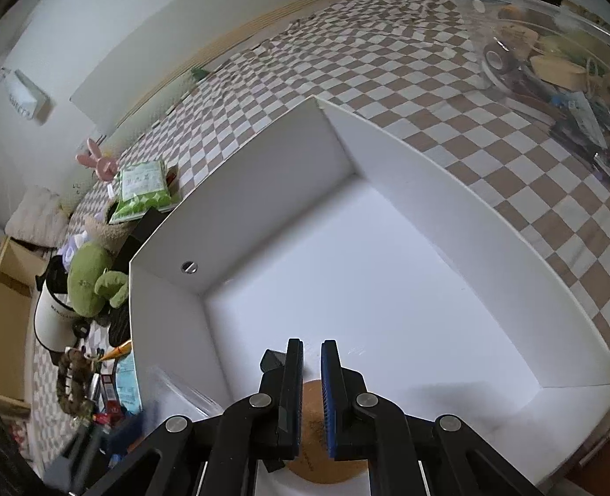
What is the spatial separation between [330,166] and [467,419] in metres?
0.277

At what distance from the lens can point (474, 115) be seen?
292 mm

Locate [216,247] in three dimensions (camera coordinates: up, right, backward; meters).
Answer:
(0.002, -0.101, -0.298)

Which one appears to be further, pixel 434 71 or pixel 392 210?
pixel 434 71

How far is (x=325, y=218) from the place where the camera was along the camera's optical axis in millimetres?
298

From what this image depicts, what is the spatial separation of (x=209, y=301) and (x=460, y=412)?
0.992 feet

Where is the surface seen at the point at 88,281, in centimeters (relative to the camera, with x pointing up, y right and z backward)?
(-4.9, -41.2, -39.1)

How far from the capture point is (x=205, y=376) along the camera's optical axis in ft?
0.785

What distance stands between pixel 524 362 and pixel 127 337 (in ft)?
1.662

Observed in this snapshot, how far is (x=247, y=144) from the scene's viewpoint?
9.28 inches

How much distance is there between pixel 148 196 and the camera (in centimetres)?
44.7

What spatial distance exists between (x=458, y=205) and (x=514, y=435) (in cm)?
17.9

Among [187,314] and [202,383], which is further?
[187,314]

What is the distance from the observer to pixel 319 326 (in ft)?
0.798

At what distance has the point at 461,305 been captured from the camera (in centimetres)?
19.2

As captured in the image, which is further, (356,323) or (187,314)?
(187,314)

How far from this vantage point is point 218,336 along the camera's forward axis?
0.294 m

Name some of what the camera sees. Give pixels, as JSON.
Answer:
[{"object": "brown disc", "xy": [315, 420]}]
